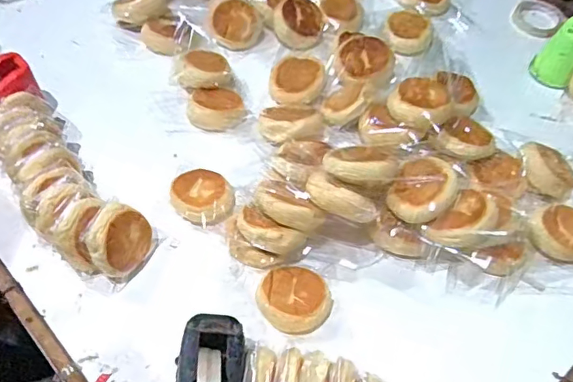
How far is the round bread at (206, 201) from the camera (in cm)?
75.4
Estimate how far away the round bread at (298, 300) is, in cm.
67.7
